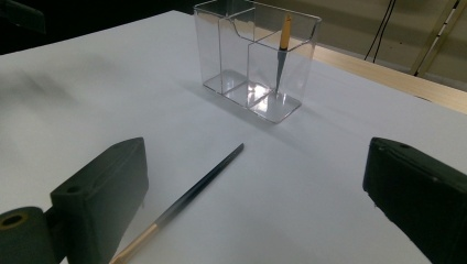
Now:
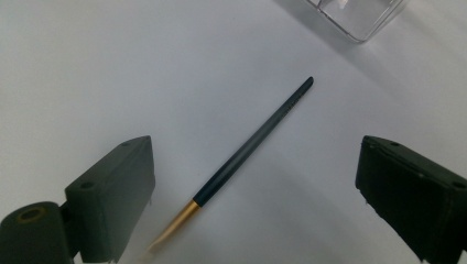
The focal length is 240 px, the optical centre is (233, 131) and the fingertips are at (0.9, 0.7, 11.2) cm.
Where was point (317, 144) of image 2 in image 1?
[250, 183]
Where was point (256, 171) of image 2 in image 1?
[205, 201]
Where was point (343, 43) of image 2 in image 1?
[264, 125]
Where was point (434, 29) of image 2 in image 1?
[322, 114]
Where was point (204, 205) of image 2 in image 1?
[163, 227]
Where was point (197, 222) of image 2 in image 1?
[157, 241]
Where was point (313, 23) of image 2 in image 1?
[244, 116]
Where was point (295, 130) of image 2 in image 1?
[233, 175]
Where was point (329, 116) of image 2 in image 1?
[257, 165]
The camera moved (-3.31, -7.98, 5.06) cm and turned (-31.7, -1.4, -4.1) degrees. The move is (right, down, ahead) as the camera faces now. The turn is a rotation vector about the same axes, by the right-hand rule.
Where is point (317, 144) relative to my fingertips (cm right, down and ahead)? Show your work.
Same point in image 1: (250, 183)
Lens distortion: small
Without the rotation = (250, 183) rotated by (31.7, 1.4, 4.1) degrees = (258, 48)
Shift in y = 48 − 144 = -96 px
Pixels from centre = 48 − 131 = -83 px
Depth = (focal length × move down − pixels from centre × move ahead) ÷ shift = (240 × (-7.98) − (-83) × 5.06) ÷ (-96) = (-1915.2 − (-419.98)) ÷ (-96) = -1495.22 ÷ (-96) = 15.6 cm
Right of the camera = (x − centre x) × depth ÷ focal length = (317 − 233) × 15.6 ÷ 240 = 5.5 cm
Down from the camera = (y − centre y) × depth ÷ focal length = (144 − 131) × 15.6 ÷ 240 = 0.8 cm
Offset = (right, down, depth) − fingertips = (5.5, 0.8, 15.6) − (0.9, 0.7, 11.2) = (4.6, 0.1, 4.4) cm
Is that point where the fingertips would close? no
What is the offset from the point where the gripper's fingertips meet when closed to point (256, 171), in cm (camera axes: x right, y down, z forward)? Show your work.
Same point in image 1: (205, 201)
Lens distortion: small
Without the rotation = (205, 201) rotated by (31.7, 1.4, 4.1) degrees = (211, 63)
Shift in y = 63 − 171 = -108 px
Pixels from centre = 63 − 131 = -68 px
Depth = (focal length × move down − pixels from centre × move ahead) ÷ shift = (240 × (-7.98) − (-68) × 5.06) ÷ (-108) = (-1915.2 − (-344.08)) ÷ (-108) = -1571.12 ÷ (-108) = 14.5 cm
Right of the camera = (x − centre x) × depth ÷ focal length = (256 − 233) × 14.5 ÷ 240 = 1.4 cm
Down from the camera = (y − centre y) × depth ÷ focal length = (171 − 131) × 14.5 ÷ 240 = 2.4 cm
Offset = (right, down, depth) − fingertips = (1.4, 2.4, 14.5) − (0.9, 0.7, 11.2) = (0.5, 1.7, 3.3) cm
Is that point where the fingertips would close? no
